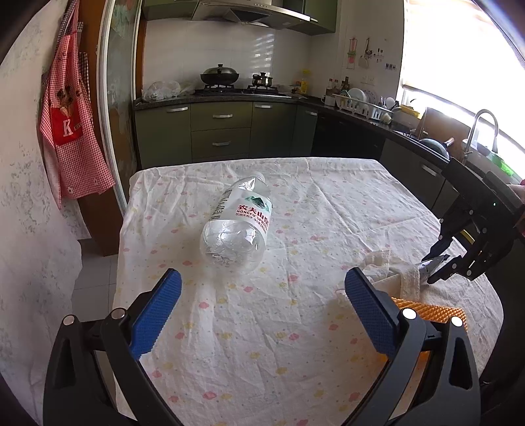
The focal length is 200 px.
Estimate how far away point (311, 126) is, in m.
1.424
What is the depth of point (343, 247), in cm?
25.7
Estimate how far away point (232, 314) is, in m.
0.173
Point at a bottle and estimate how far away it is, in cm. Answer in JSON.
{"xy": [236, 229], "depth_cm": 19.1}
